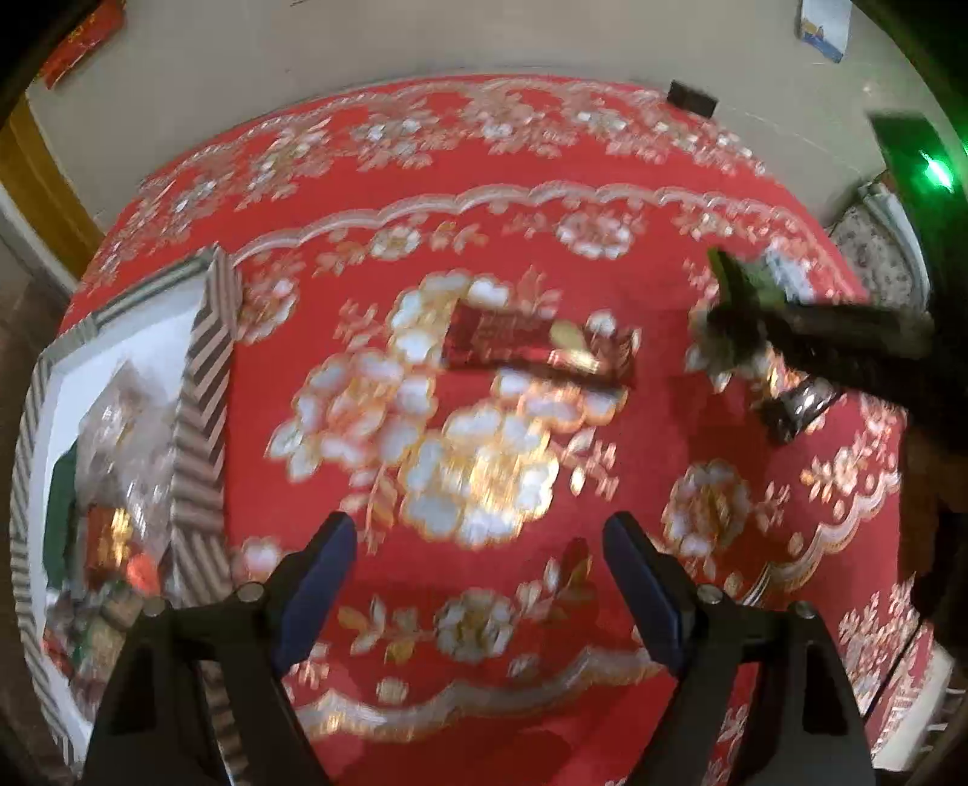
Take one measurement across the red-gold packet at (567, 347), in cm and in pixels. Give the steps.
Actual size: about 8.5 cm
Edges: (446, 333), (634, 355)
Apparent size = sqrt((634 - 446)^2 + (355 - 333)^2) = 189 px
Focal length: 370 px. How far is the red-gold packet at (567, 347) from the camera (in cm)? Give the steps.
Depth = focal length * actual size / apparent size = 370 * 8.5 / 189 = 16.6 cm
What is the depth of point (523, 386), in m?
0.159
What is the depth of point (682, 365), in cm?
16.5
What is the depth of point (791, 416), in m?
0.147
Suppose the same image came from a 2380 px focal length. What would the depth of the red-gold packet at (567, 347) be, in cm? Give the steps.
Depth = focal length * actual size / apparent size = 2380 * 8.5 / 189 = 107.0 cm
